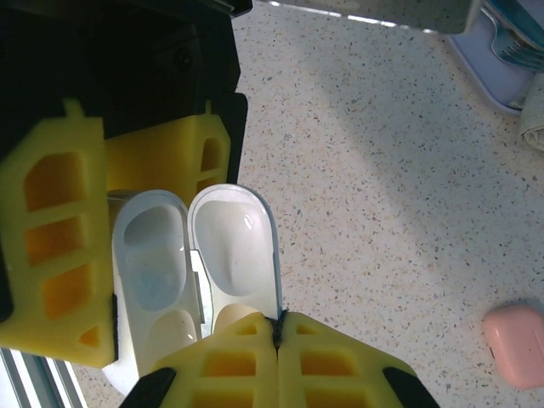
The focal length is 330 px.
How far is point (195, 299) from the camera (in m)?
0.091
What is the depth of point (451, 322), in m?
0.277
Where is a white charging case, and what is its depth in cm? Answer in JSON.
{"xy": [189, 265], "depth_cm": 8.9}
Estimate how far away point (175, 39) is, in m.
0.080
